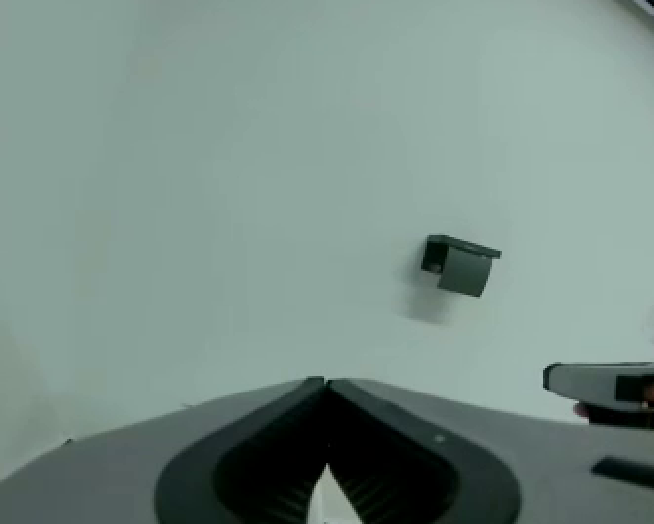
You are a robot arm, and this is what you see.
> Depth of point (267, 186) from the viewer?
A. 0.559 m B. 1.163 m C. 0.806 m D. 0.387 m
C
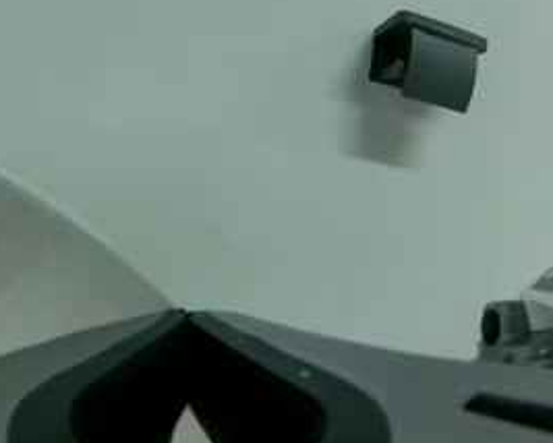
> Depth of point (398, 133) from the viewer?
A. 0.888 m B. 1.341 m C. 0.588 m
C
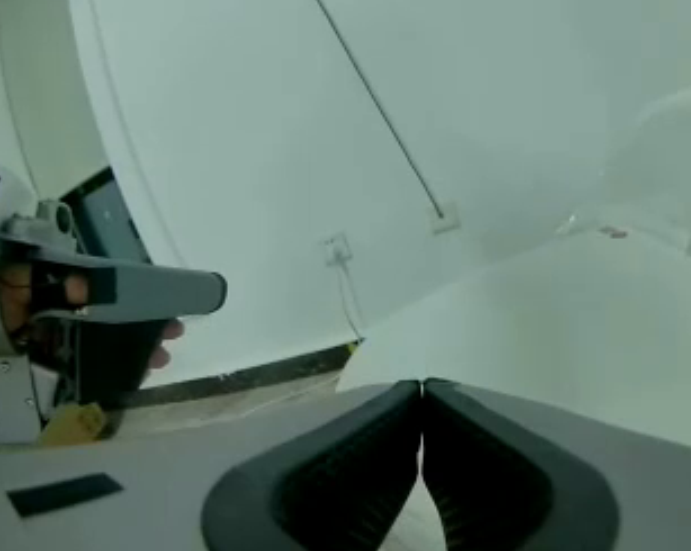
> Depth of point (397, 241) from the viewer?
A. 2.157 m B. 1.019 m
B
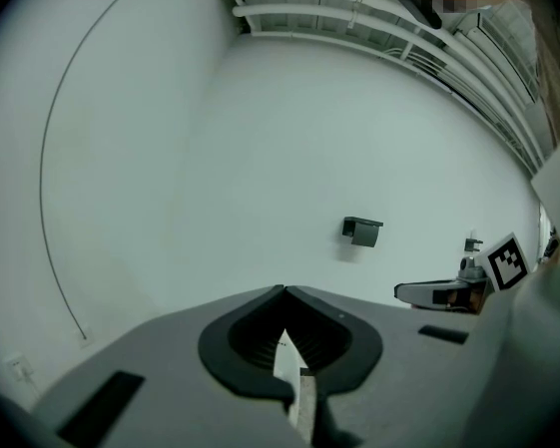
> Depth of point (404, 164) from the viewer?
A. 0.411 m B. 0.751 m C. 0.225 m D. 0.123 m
B
